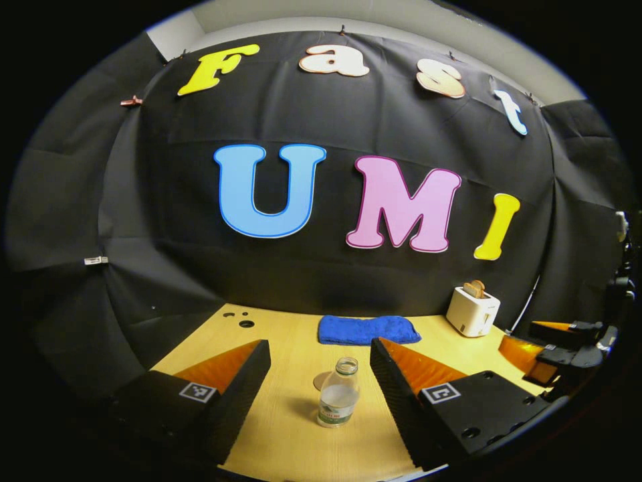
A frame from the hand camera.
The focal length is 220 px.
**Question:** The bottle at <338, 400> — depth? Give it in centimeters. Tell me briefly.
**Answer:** Seen from the camera, the bottle at <338, 400> lies at a depth of 23.1 centimetres.

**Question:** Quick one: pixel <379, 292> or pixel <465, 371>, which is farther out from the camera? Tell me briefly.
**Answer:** Checking pixel <465, 371> against pixel <379, 292>, the farther from the camera turns out to be pixel <379, 292>.

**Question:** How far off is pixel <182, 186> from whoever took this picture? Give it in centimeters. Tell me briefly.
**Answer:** In this image, the depth of pixel <182, 186> is roughly 57.5 centimetres.

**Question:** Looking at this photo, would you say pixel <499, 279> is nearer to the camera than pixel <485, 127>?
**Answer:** No.

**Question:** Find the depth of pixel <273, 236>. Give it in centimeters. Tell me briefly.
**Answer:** The estimated depth of pixel <273, 236> from the camera is 62.4 centimetres.

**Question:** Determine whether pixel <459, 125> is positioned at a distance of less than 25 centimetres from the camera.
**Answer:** No.

